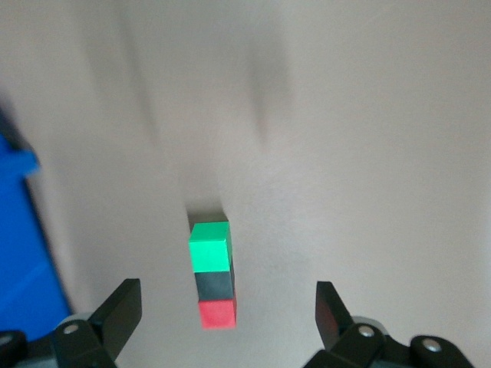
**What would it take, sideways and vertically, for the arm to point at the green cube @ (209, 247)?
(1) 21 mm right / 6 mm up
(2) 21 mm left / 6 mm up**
(2) 21 mm left / 6 mm up

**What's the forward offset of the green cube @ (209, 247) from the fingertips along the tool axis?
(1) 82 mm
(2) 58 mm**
(1) 82 mm

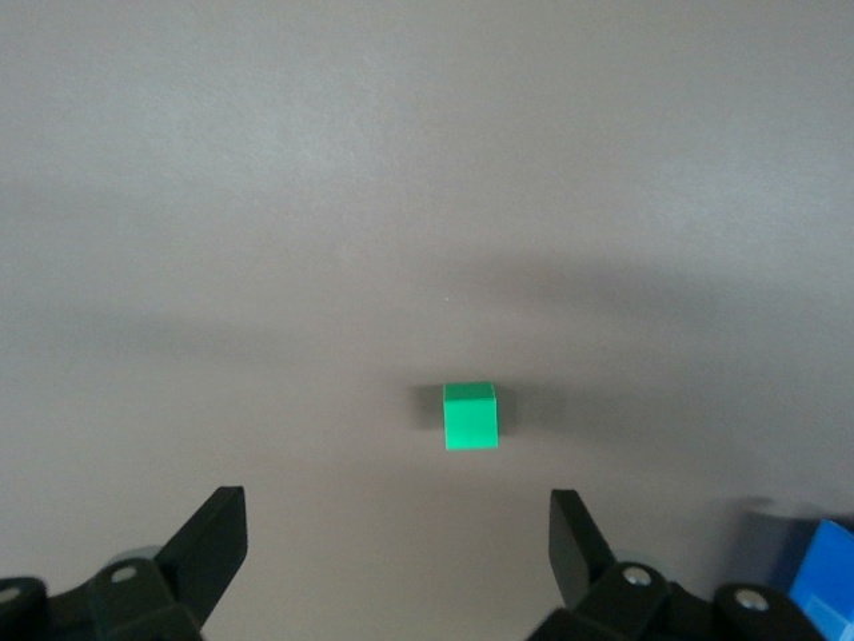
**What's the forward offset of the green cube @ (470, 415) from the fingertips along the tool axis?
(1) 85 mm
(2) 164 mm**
(2) 164 mm

